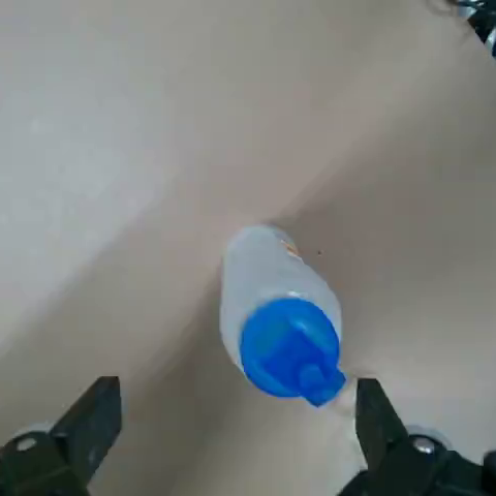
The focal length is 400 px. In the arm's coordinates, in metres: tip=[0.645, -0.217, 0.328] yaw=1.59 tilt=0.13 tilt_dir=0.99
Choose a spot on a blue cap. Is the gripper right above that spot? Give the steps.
Blue cap: pixel (288, 340)
Where the gripper would land: (230, 244)
Error right in the picture ≈ 0.031 m
Error up in the picture ≈ -0.018 m
Picture right, in the arm's axes = (cos(yaw), sin(yaw)) = (cos(1.59), sin(1.59)) = (-0.019, 1.000)
Picture up, in the arm's axes = (-sin(yaw), cos(yaw)) = (-1.000, -0.019)
Move = error right × picture right + error up × picture up = 0.031 × (-0.019, 1.000) + (-0.018) × (-1.000, -0.019) = (0.017, 0.031) m
Target = tip + move = (0.645, -0.217) + (0.017, 0.031) = (0.662, -0.186) m
Distance to move = √(0.017² + 0.031²) = 0.035 m
Lined up (within 0.02 m)? 0.035 ≥ 0.02, so no
